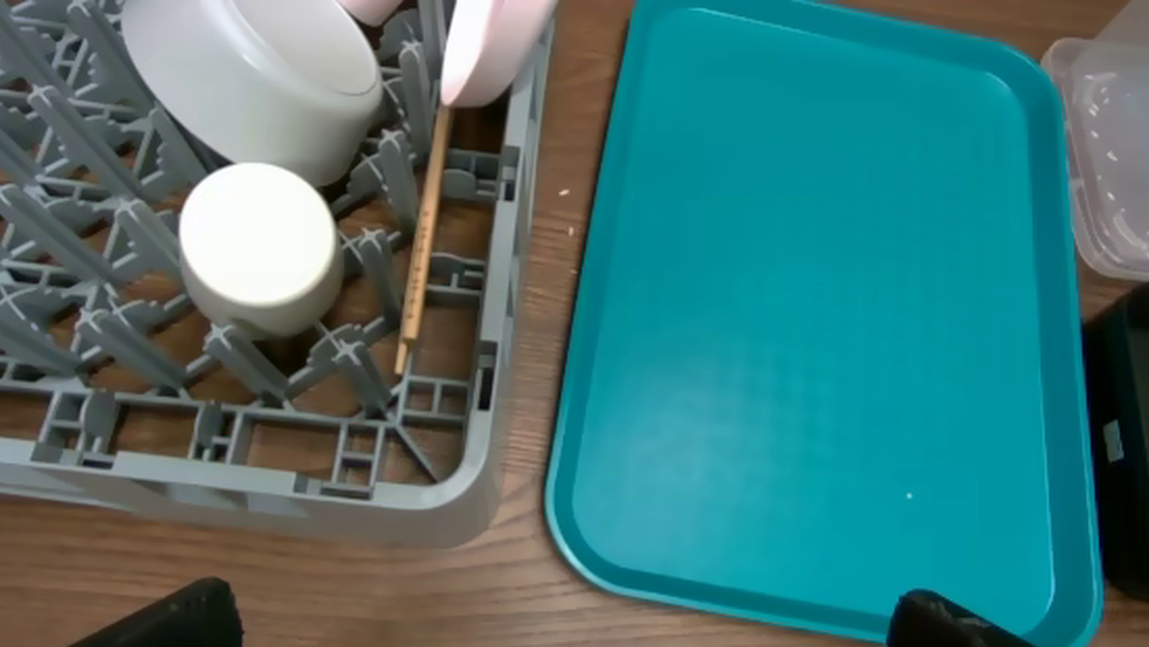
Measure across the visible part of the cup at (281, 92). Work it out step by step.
Actual size ~ 9.7 cm
Endpoints: (155, 92), (380, 92)
Apparent size = 380 - 155 = 225 px
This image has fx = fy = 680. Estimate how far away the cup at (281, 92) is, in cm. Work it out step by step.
Distance = focal length * actual size / apparent size = 680 * 9.7 / 225 = 29.3 cm
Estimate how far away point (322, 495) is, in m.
0.247
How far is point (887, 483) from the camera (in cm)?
37.7
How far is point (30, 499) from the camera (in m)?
0.330
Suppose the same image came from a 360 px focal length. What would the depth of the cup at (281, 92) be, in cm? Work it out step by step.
Distance = focal length * actual size / apparent size = 360 * 9.7 / 225 = 15.5 cm
